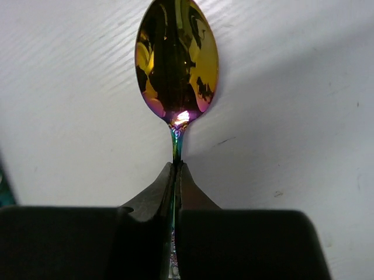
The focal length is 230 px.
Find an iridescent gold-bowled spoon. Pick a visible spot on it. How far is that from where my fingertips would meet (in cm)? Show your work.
Where the fingertips would meet: at (177, 168), depth ≈ 14.9 cm
Iridescent gold-bowled spoon: at (176, 58), depth ≈ 11.8 cm
Ahead = object depth − fingertip depth = 11.8 − 14.9 = -3.1 cm
Right of the fingertips ≈ 0.1 cm
Down from the fingertips ≈ -6.1 cm
Straight-line distance = √(ahead² + right² + down²) = √((-3.1)² + 0.1² + (-6.1)²) = 6.8 cm
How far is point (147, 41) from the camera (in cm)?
11.7
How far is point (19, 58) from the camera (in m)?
0.14
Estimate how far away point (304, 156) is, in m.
0.14
